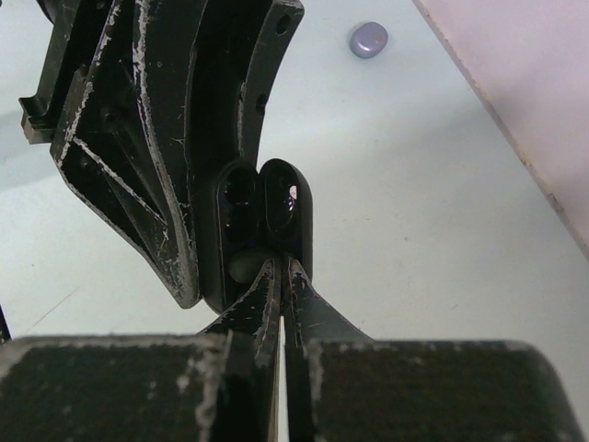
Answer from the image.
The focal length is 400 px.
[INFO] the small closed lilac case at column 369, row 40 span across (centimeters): 6.0
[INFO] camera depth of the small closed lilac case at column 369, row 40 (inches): 23.1
